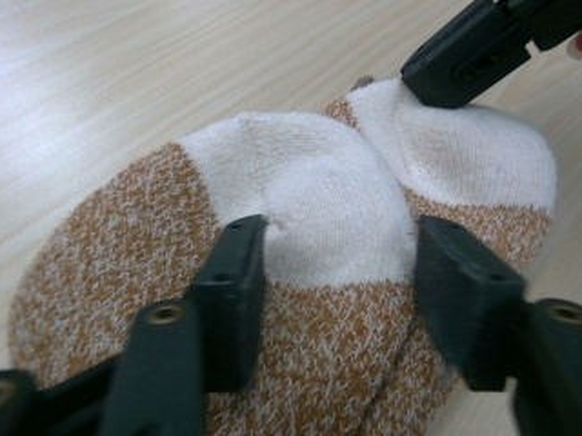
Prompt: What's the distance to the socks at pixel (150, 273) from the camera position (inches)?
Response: 4.0

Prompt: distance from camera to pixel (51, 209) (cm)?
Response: 19.0

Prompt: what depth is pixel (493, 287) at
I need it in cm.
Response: 6.7

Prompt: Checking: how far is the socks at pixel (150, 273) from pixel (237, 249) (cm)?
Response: 3.0

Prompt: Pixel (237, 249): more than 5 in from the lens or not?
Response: No

